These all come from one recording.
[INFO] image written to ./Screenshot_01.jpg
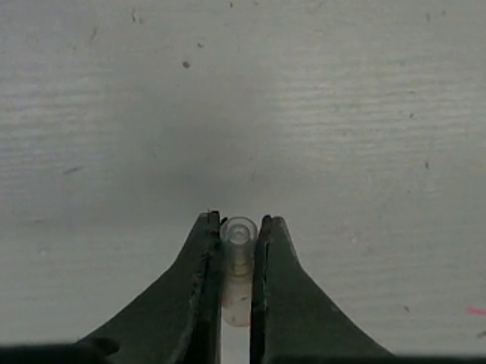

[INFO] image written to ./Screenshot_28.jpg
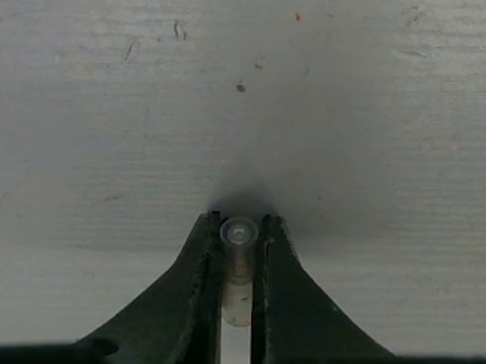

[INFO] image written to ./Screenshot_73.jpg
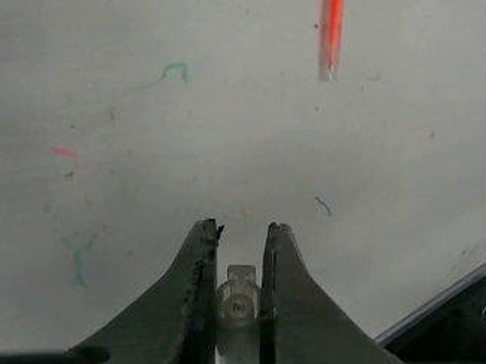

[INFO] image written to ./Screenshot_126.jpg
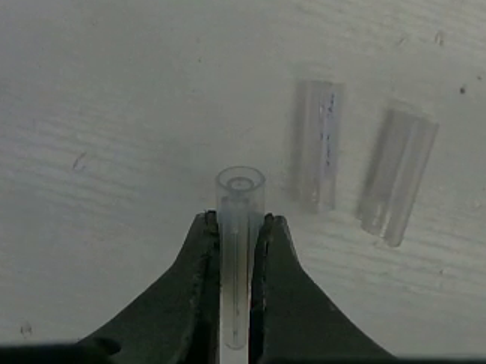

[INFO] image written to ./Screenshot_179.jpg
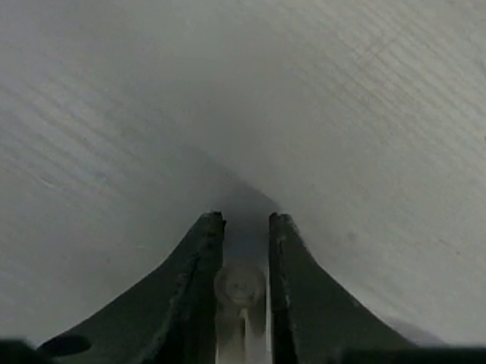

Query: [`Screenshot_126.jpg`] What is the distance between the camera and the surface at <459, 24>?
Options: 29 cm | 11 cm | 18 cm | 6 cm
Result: 18 cm
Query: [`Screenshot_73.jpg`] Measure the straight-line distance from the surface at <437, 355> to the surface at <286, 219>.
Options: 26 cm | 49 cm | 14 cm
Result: 26 cm
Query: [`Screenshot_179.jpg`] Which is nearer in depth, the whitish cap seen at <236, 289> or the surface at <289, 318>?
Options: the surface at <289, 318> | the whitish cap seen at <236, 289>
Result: the surface at <289, 318>
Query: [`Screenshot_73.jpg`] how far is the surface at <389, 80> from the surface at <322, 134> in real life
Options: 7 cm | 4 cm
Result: 7 cm
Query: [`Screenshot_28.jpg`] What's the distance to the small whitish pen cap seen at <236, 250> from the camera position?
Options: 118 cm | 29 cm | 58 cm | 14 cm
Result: 14 cm
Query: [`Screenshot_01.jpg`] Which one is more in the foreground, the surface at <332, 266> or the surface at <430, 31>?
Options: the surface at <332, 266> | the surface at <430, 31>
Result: the surface at <430, 31>
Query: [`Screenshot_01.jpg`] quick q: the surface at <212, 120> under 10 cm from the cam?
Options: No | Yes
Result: No
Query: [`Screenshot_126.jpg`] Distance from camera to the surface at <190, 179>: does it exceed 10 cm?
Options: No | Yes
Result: Yes
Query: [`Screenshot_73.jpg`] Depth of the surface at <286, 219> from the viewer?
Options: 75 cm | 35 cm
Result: 35 cm
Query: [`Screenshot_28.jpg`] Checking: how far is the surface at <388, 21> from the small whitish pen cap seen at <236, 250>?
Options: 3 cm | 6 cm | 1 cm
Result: 6 cm
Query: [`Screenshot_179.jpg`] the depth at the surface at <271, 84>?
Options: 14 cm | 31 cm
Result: 14 cm
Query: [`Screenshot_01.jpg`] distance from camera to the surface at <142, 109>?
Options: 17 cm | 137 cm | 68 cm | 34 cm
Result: 17 cm
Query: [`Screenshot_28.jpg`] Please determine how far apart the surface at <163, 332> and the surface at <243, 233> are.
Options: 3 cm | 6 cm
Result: 6 cm
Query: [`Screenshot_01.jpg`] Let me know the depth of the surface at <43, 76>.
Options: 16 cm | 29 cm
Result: 16 cm
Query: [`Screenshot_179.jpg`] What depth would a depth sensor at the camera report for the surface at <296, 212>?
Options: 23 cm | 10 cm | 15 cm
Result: 15 cm
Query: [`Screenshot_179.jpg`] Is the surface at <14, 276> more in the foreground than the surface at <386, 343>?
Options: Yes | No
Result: No
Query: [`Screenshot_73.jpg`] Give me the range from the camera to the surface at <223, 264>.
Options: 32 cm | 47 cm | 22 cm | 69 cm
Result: 32 cm
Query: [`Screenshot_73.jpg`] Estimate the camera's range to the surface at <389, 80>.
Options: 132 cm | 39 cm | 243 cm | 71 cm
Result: 39 cm
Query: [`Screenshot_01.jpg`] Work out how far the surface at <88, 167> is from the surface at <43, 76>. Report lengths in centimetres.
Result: 3 cm
